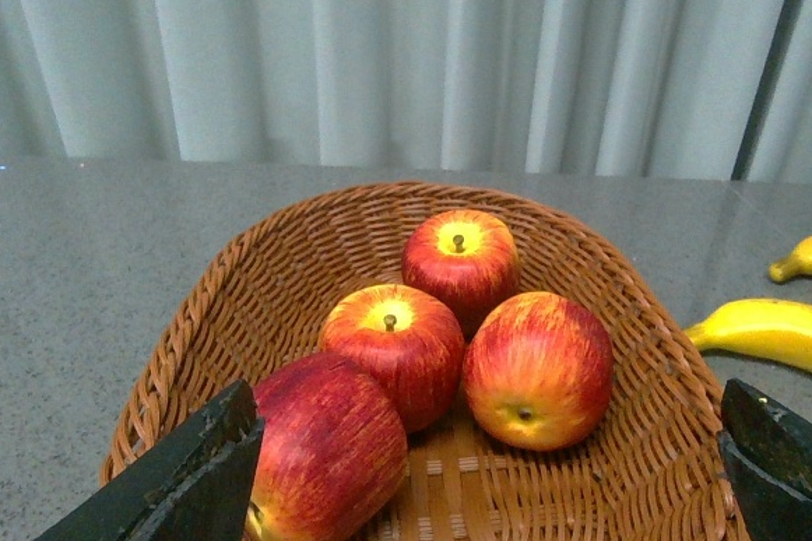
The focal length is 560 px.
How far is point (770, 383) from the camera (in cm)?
33.6
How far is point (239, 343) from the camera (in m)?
0.294
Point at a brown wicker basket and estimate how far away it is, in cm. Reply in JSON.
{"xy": [629, 513], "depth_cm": 22.5}
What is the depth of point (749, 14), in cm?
54.8
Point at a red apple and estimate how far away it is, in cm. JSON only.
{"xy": [393, 329], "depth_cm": 25.2}
